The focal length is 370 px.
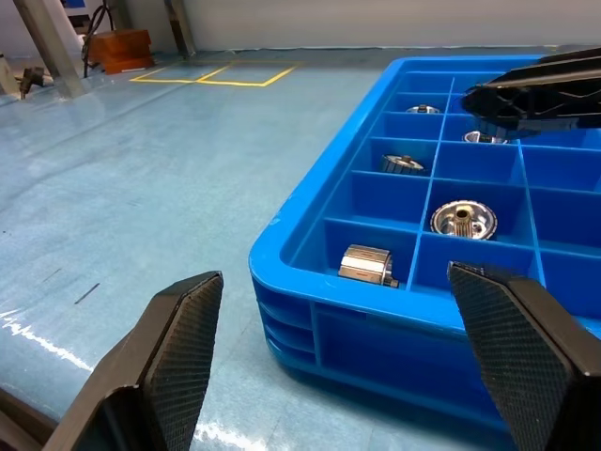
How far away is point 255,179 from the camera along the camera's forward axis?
0.33 m

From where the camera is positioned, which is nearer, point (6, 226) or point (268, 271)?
point (268, 271)

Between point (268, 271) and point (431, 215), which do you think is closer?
point (268, 271)

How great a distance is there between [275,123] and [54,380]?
33.4 centimetres

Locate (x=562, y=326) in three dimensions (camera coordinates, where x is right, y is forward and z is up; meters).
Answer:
(0.048, 0.068, -0.018)

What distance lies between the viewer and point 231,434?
0.488ft

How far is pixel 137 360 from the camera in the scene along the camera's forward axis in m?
0.07

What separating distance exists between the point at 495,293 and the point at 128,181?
343 millimetres

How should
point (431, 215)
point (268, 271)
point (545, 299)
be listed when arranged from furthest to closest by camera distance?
point (431, 215) → point (268, 271) → point (545, 299)

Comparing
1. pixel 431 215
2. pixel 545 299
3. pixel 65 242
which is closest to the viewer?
pixel 545 299

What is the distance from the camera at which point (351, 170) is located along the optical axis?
236 mm

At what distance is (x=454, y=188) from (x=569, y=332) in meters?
0.16

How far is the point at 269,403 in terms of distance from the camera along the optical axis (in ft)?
0.52

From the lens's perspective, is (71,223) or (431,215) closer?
(431,215)

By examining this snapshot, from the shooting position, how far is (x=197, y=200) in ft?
1.01

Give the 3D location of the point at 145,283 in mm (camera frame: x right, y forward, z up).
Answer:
(-98, 232, -36)

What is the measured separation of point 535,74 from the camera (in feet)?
0.60

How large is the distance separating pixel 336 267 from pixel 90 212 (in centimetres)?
22.3

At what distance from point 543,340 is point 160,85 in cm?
68.2

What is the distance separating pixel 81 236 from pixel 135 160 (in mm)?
133

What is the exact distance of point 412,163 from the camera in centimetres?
26.1

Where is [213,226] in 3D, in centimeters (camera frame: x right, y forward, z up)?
(-6.5, 27.4, 0.0)

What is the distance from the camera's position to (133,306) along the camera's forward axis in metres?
0.22
